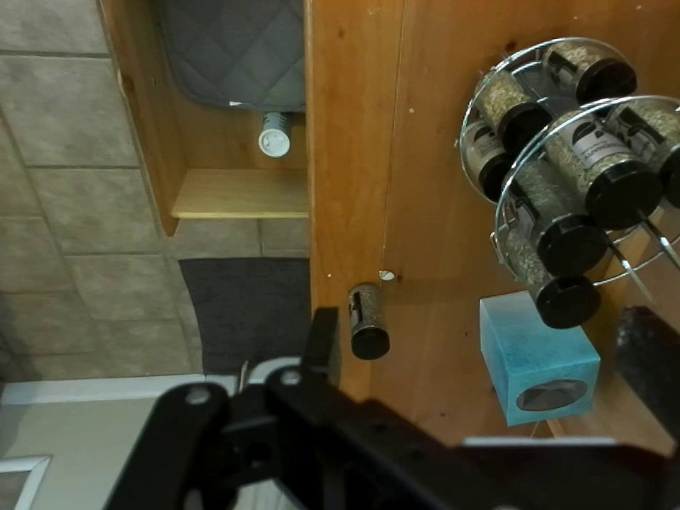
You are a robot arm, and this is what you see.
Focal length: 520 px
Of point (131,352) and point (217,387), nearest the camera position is point (217,387).
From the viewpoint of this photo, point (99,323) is six feet away.
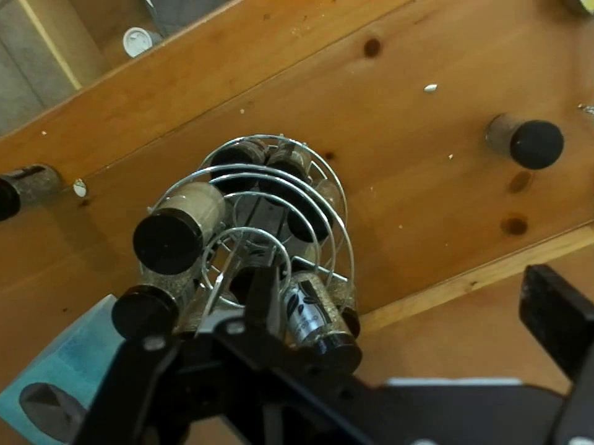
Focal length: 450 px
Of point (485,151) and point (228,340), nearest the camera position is point (228,340).
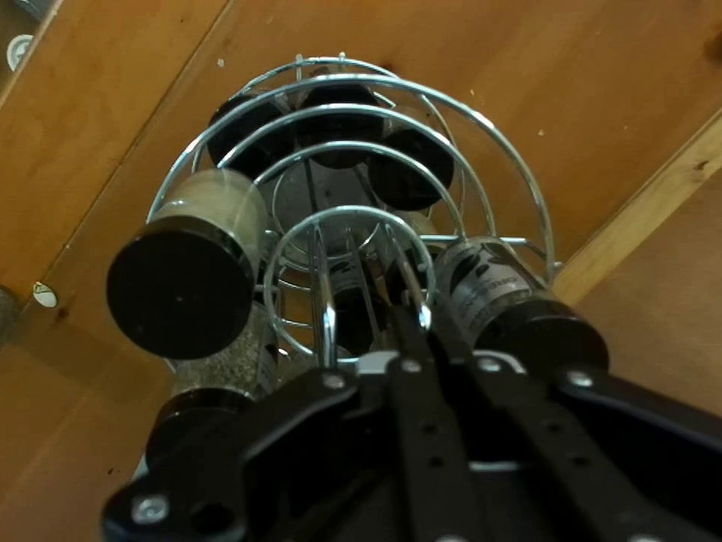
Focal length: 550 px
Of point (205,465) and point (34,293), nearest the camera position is point (205,465).
